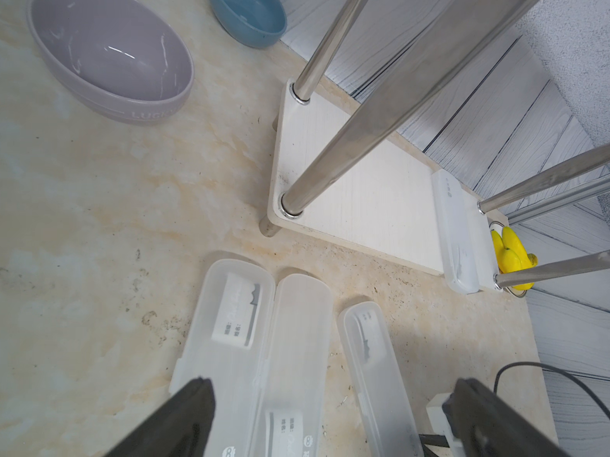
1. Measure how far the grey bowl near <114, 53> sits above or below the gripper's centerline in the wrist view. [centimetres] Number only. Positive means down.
-13
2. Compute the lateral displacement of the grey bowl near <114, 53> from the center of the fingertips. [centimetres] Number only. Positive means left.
21
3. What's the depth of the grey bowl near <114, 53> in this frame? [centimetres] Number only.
26
